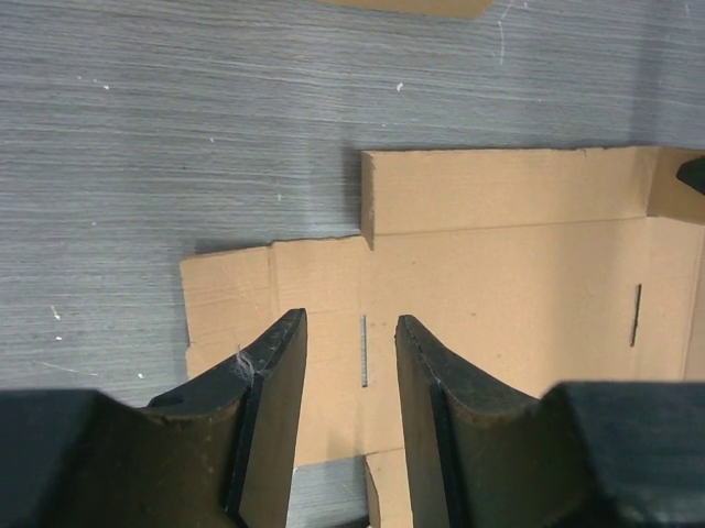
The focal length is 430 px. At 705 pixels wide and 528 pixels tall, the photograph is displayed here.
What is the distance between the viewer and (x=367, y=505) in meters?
0.36

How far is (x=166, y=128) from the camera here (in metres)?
0.27

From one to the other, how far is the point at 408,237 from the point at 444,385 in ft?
0.80

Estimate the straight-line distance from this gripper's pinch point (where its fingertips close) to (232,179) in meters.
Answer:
0.17

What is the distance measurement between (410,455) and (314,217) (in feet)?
0.69

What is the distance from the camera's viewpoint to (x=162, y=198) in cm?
27.5

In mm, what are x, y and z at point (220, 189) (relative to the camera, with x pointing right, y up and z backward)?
(-87, 50, -283)

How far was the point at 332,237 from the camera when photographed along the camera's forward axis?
0.31m

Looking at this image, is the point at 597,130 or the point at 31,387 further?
the point at 597,130

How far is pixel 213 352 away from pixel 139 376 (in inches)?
2.03

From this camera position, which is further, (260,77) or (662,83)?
(662,83)

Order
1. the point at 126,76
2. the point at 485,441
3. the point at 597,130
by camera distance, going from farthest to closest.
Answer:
the point at 597,130, the point at 126,76, the point at 485,441

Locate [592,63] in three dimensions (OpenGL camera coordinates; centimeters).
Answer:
(18.3, 15.5, -32.7)

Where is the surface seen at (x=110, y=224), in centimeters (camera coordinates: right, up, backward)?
(-15.3, 2.6, -27.1)

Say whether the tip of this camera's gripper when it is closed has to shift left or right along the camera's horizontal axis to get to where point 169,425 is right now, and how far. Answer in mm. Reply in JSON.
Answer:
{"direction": "left", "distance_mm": 17}

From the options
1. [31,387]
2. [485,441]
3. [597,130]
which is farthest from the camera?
[597,130]

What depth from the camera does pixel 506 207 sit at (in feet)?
1.09

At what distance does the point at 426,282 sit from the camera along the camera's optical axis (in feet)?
1.09

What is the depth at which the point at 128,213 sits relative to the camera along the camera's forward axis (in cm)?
27.2

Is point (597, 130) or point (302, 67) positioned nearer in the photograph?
point (302, 67)

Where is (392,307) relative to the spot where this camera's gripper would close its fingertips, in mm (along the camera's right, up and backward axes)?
(32, -15, -180)

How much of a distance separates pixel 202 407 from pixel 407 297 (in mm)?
271

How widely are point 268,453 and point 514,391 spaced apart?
0.165 feet

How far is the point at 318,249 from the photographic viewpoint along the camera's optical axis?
0.31 metres

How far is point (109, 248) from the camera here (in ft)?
0.90

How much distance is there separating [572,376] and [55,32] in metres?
0.46

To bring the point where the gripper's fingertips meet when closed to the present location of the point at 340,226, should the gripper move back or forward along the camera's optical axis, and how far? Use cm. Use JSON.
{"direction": "forward", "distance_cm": 15.7}
